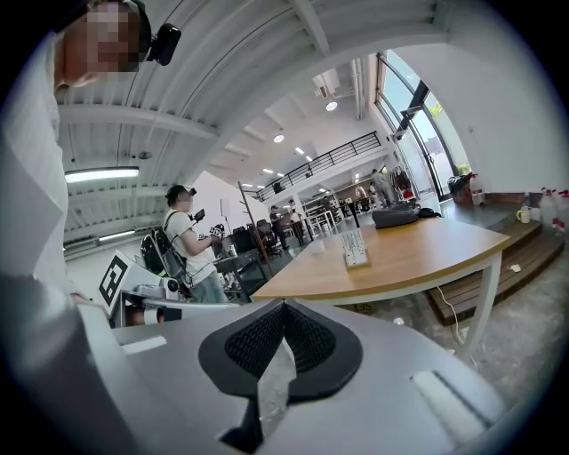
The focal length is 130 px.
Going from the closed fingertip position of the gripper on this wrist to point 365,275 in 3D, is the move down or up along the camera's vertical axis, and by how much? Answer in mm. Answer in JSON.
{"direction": "down", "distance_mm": 101}

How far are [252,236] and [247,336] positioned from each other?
3566 millimetres

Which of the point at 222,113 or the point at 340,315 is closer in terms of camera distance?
the point at 340,315

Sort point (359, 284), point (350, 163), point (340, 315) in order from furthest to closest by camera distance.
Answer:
point (350, 163) → point (359, 284) → point (340, 315)

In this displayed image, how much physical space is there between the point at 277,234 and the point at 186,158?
3.156 meters

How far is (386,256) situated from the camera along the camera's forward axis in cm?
46.4

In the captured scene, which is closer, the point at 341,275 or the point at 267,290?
the point at 341,275

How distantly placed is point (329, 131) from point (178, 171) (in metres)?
6.268

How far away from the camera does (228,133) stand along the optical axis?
1.705m

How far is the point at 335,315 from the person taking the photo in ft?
0.221

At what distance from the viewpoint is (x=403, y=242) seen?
501 mm

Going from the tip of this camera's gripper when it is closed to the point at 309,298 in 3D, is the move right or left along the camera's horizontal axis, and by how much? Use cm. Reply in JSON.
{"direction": "right", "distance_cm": 9.6}

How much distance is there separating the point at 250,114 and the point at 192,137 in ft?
3.451

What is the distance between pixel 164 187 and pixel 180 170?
0.680 m

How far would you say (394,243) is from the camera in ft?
1.742

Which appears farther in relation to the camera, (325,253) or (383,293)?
(325,253)

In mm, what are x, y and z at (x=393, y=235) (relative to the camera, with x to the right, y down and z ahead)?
(603, 28, 625)

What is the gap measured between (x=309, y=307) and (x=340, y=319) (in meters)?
0.027

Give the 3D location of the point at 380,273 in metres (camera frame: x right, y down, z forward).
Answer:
(0.318, 0.140, 0.377)

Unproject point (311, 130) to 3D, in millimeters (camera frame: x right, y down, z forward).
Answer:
(1287, -4795, 5444)

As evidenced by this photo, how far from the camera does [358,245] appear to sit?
494 millimetres

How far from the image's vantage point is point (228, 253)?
2.204 m

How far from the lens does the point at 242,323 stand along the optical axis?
6.5cm

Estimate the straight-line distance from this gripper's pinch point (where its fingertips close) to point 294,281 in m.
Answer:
0.529

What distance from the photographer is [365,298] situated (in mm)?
351

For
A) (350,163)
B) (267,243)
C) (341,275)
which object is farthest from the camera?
(350,163)

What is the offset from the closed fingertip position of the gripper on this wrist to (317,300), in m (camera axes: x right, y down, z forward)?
(0.122, 0.189, 0.321)
